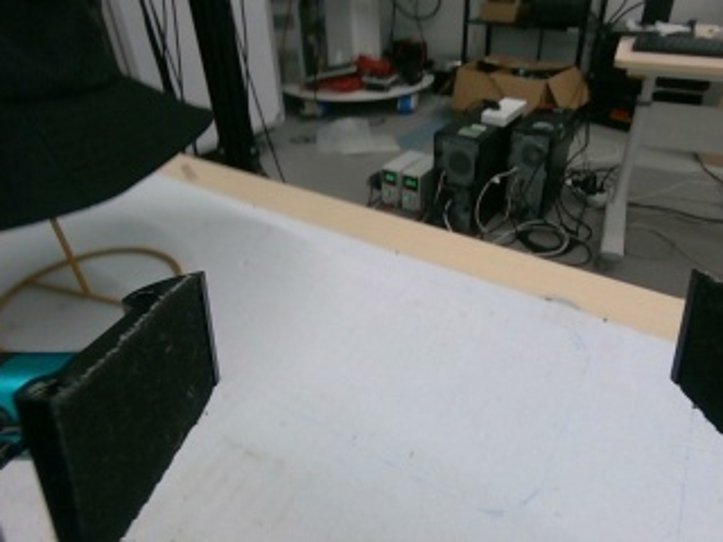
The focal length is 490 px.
What's the camera depth reading for the surface at x=367, y=55?
Approximately 3.2 m

What is the distance between the camera and the surface at x=604, y=265?
Approximately 1.5 m

What's the z-distance of the surface at x=534, y=353 from the camera?
Approximately 0.4 m

Which one is less deep in the scene, the surface at x=340, y=73 or the surface at x=584, y=378?
The surface at x=584, y=378

What is the true 3D distance from the surface at x=611, y=35 to the surface at x=432, y=260?
Approximately 2.4 m

Relative to the surface at x=432, y=260, how far back does the surface at x=611, y=35 sit?
Approximately 1.8 m

Give an estimate of the distance between the surface at x=340, y=73 and the surface at x=367, y=55.
Approximately 0.4 m

I'd like to know the distance between the surface at x=584, y=378 and the surface at x=604, y=265.
Approximately 1.4 m

